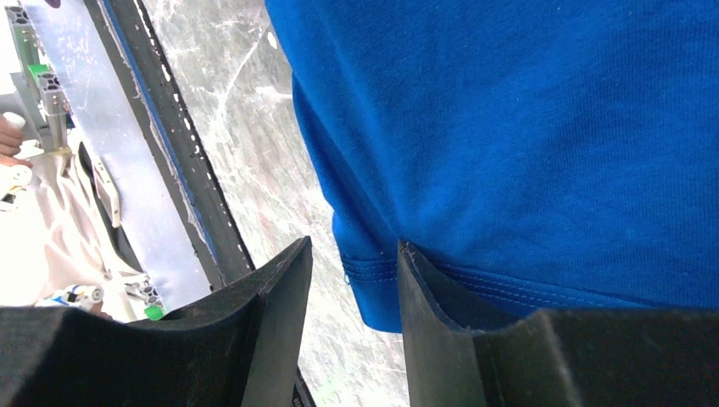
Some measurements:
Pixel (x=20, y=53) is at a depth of 0.702 metres.
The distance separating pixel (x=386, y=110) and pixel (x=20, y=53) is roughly 0.926 metres.
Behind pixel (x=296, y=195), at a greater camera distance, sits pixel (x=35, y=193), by 0.674 metres.
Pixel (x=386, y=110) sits 0.119 metres from the camera.
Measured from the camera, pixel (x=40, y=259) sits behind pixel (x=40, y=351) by 0.833 metres.
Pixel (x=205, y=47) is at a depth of 0.222 metres.
